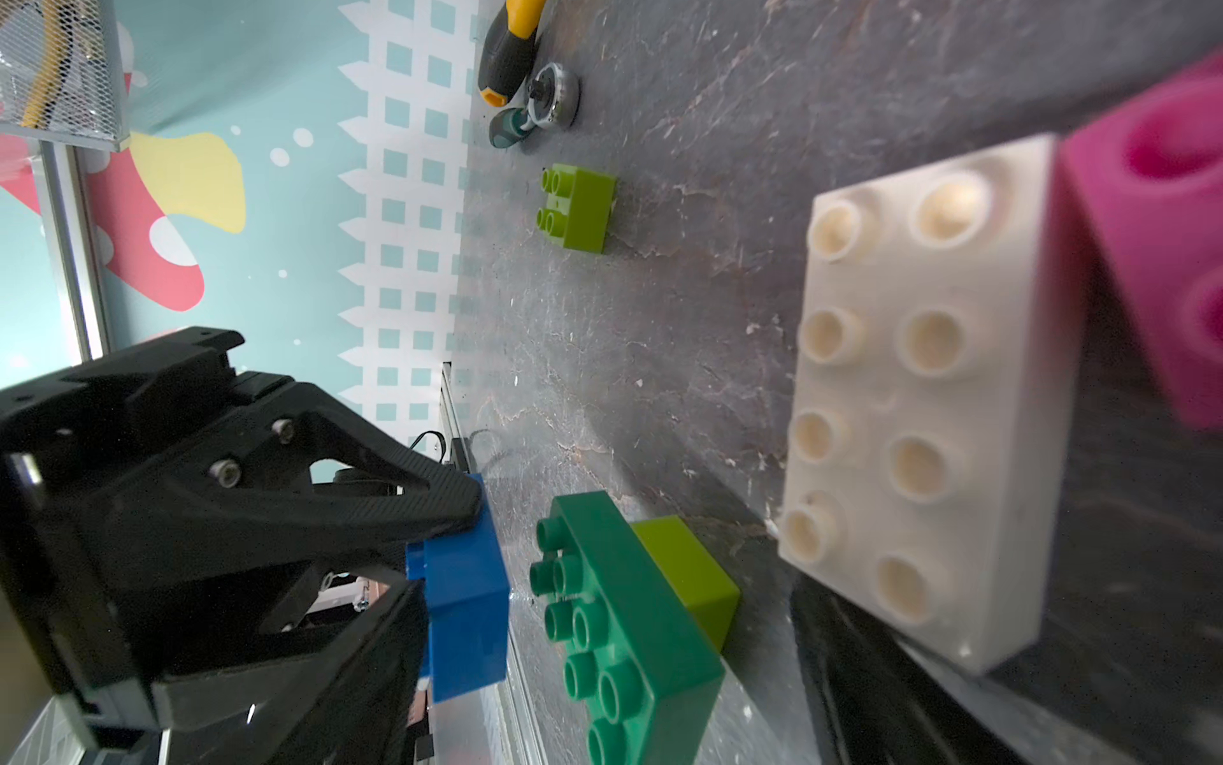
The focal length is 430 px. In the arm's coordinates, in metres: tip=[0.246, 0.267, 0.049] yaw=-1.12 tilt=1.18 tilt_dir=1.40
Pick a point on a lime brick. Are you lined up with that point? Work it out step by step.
Lime brick: at (698, 580)
Where the gripper would land if lowered straight down: (638, 606)
Error right in the image ≈ -0.009 m (as if seen from straight overhead; perspective puts the point's pixel right of the landing spot)
Error up in the image ≈ 0.000 m
Image right, in the arm's axes = (cos(yaw), sin(yaw)) = (cos(-1.12), sin(-1.12)) = (0.436, -0.900)
Image up, in the arm's axes = (-sin(yaw), cos(yaw)) = (0.900, 0.436)
Move = error right × image right + error up × image up = -0.009 × (0.436, -0.900) + 0.000 × (0.900, 0.436) = (-0.004, 0.008) m
Target = tip + move = (0.246, 0.267) + (-0.004, 0.008) = (0.242, 0.275) m
Distance to move = √((-0.004)² + 0.008²) = 0.009 m
Lined up (within 0.02 m)? 0.009 < 0.02, so yes
